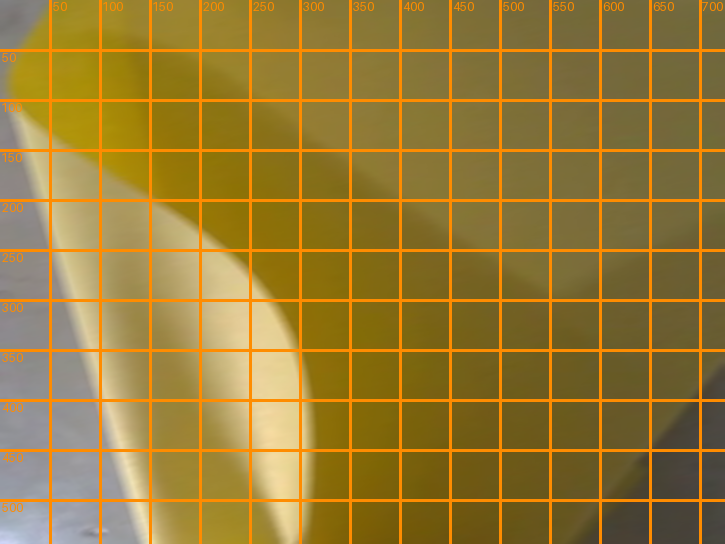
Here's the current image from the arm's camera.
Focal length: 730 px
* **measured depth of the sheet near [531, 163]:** 78 mm
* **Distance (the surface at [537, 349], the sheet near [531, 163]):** 20 mm
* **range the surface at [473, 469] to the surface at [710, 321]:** 30 mm
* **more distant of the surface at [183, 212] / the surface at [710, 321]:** the surface at [183, 212]
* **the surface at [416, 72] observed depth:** 82 mm
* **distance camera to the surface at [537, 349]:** 81 mm
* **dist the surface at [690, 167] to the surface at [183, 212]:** 60 mm
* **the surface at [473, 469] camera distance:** 85 mm
